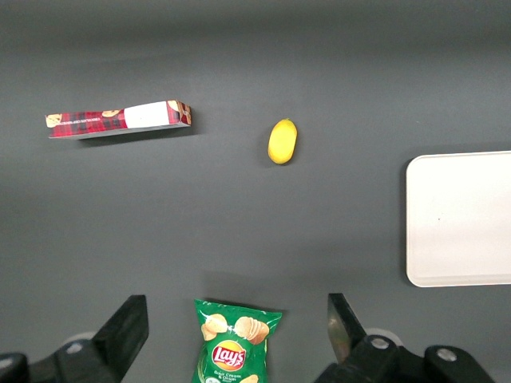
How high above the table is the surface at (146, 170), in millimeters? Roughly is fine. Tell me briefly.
Its height is 0 mm.

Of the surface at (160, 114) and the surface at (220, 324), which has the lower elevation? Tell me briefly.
It's the surface at (220, 324).

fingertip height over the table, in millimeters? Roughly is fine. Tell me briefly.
The tips are 464 mm up.

